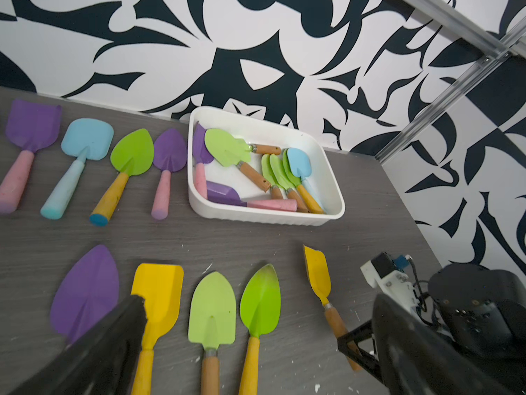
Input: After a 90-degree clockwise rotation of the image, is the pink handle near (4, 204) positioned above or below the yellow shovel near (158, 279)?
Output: Above.
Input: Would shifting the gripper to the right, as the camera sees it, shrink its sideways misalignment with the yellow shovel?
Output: No.
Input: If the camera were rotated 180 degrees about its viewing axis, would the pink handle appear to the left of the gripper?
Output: No.
